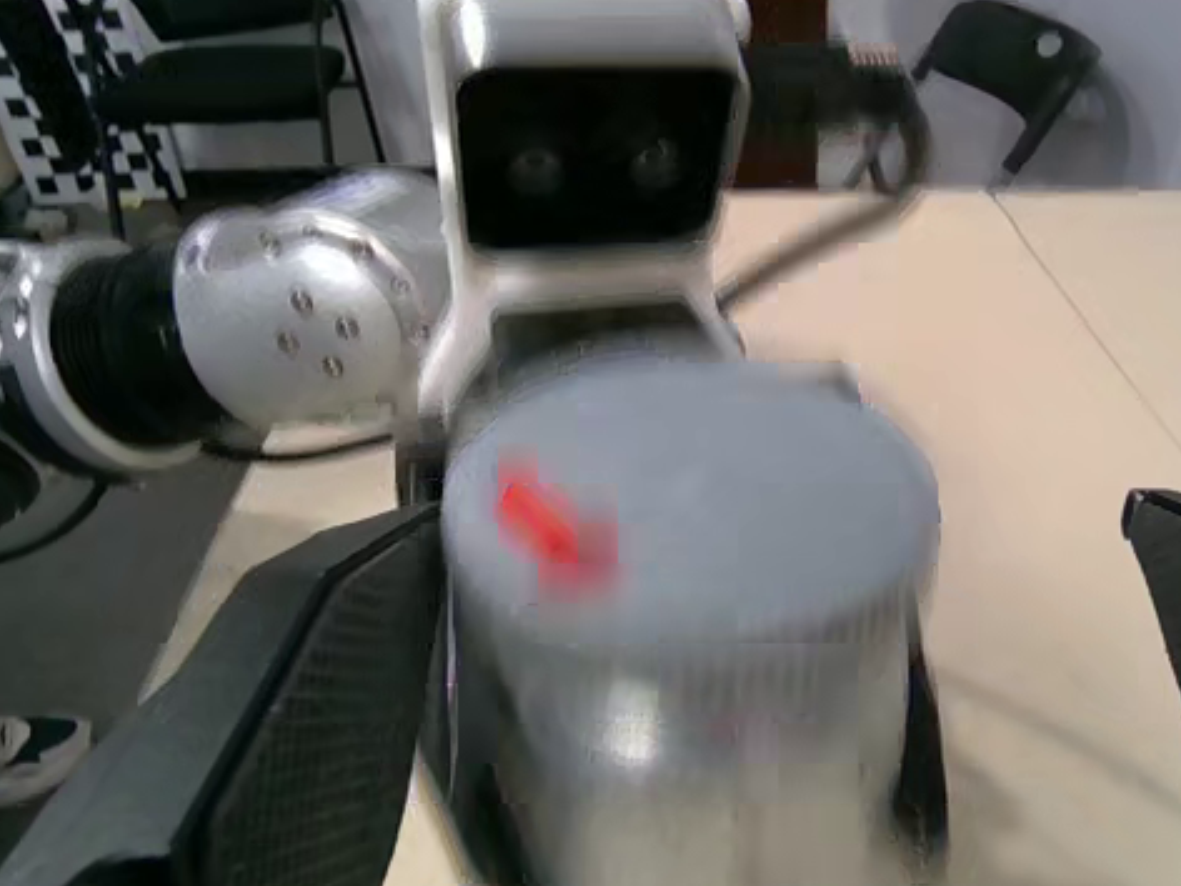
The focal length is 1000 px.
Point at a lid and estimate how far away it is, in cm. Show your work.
Location: (641, 506)
Opposite edges: (443, 518), (935, 487)
Apparent span = √((935 - 443)² + (518 - 487)²) = 493 px
Actual span ≈ 4.7 cm
Distance = focal length · actual span / apparent span = 1000 · 4.7 / 493 = 9.5 cm
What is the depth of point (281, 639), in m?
0.068
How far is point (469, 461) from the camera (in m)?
0.097
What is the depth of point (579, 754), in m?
0.083
